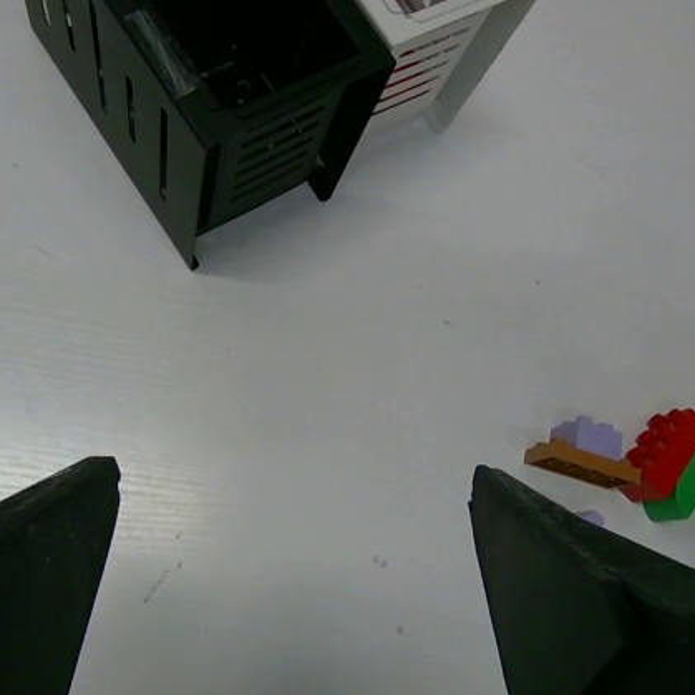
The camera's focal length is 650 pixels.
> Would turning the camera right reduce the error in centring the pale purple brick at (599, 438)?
yes
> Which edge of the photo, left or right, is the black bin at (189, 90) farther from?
right
